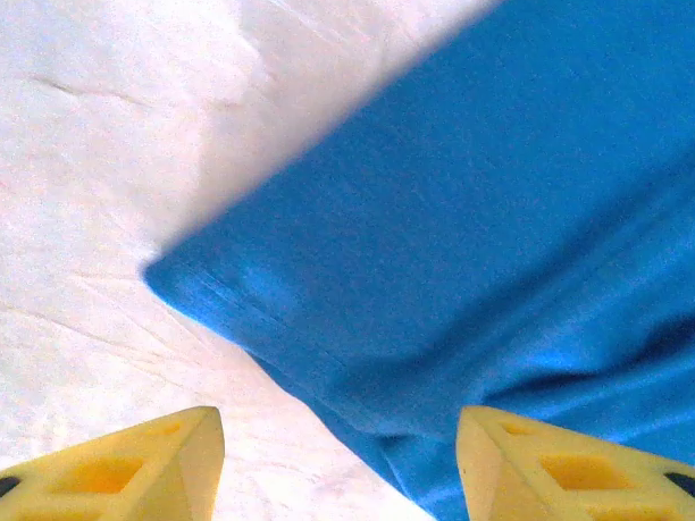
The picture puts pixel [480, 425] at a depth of 8.0 centimeters.
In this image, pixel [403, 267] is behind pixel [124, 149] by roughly 2.3 centimeters.
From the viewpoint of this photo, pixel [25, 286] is 12.9 centimeters away.
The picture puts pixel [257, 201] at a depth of 12.4 centimeters.
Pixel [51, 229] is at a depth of 12.2 centimeters.
